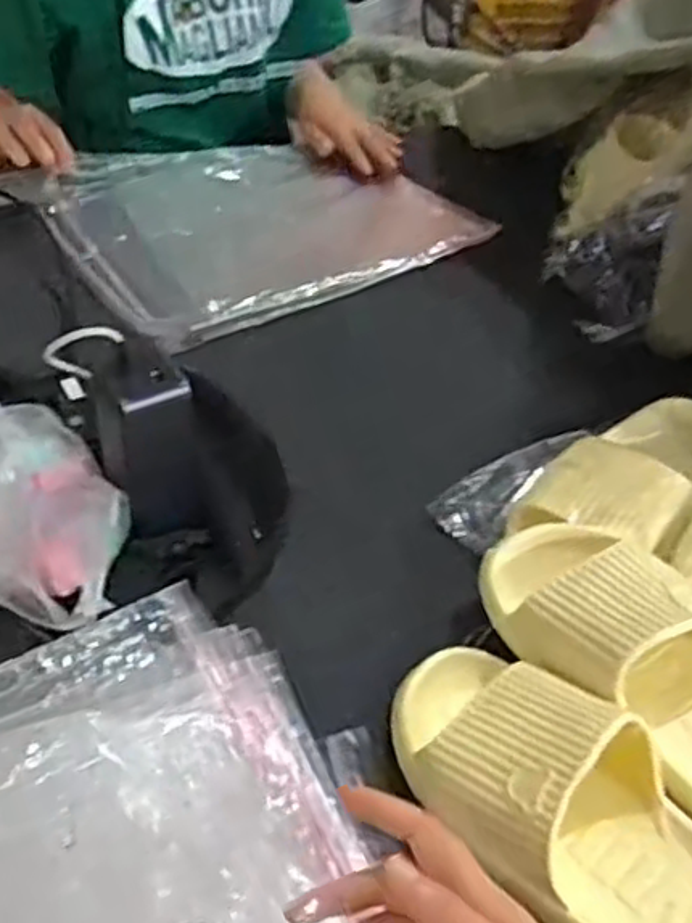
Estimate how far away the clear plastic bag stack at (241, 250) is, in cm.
94.3
